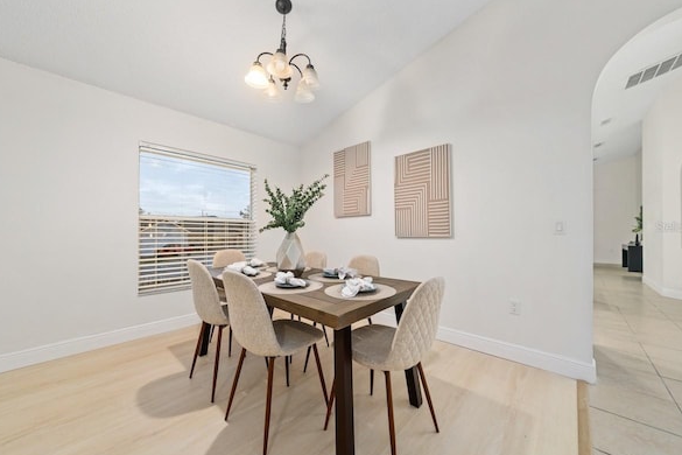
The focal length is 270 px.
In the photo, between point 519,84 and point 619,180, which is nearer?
point 519,84

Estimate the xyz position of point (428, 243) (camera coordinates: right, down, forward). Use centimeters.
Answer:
(90, 16, 281)

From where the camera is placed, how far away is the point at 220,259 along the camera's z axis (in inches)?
109

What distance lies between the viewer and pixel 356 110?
11.4 ft

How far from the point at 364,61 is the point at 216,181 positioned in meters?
2.21

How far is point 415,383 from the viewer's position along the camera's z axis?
1688mm

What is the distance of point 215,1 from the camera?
199cm

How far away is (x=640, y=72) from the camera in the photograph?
3446mm

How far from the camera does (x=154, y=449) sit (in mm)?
1360

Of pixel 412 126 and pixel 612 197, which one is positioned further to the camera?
pixel 612 197

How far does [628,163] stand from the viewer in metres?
7.44

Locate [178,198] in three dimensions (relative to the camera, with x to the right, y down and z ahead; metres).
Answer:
(-1.85, -0.33, 3.07)

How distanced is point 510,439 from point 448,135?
2.36 metres

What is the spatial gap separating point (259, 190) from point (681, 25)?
15.9ft

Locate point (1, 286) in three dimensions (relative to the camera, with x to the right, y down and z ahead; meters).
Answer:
(-2.63, 0.45, 2.07)

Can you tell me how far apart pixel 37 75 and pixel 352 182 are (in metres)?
3.02

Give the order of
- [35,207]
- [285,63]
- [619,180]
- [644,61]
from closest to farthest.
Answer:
[285,63]
[35,207]
[644,61]
[619,180]

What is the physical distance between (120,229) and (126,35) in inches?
65.8

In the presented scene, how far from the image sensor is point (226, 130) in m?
3.42

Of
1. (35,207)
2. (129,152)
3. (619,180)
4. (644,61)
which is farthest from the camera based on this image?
(619,180)

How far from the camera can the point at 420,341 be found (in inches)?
51.7

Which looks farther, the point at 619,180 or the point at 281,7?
the point at 619,180

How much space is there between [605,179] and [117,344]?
11.1 meters
